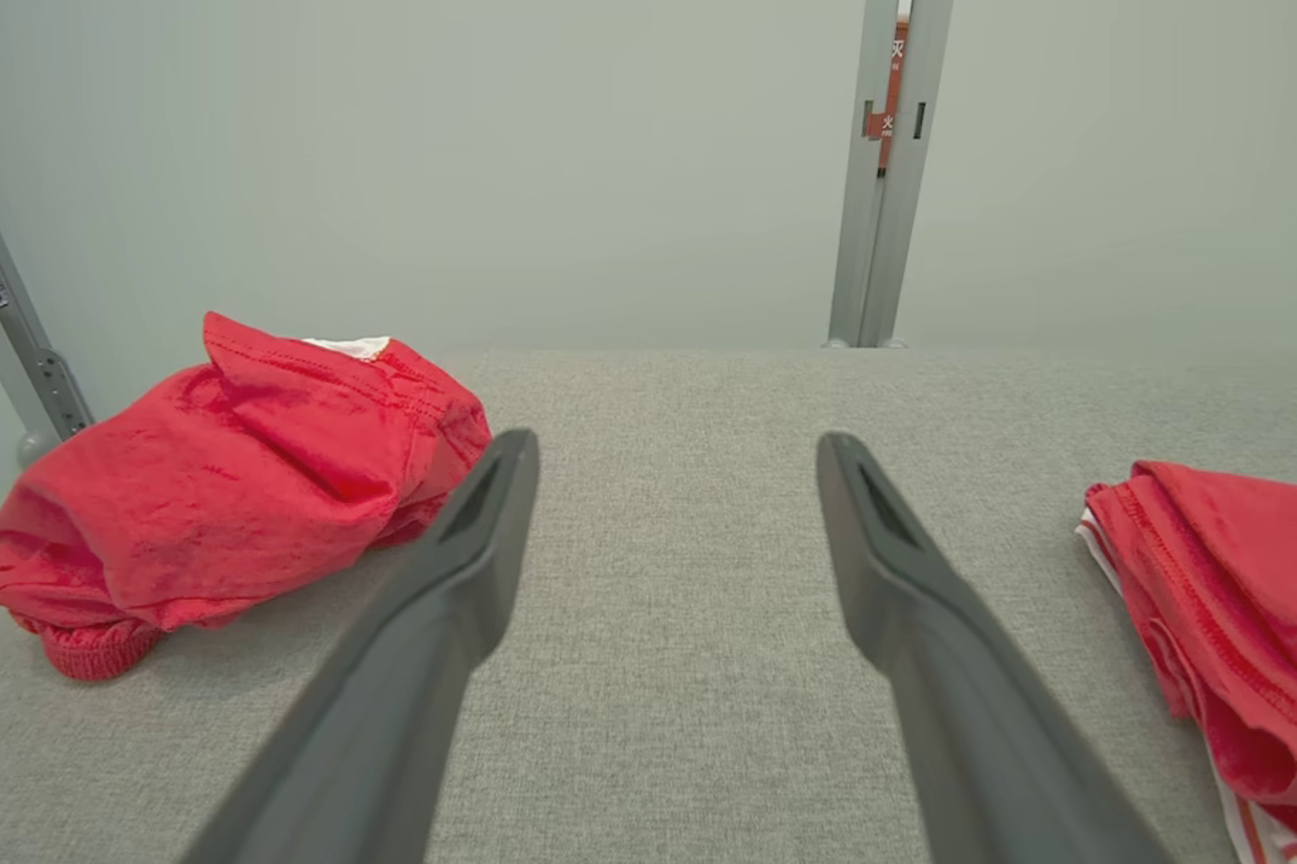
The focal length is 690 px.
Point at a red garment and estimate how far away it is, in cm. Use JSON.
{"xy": [291, 455], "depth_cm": 27.3}
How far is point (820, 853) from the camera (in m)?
0.211
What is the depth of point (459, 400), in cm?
33.1
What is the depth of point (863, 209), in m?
0.748
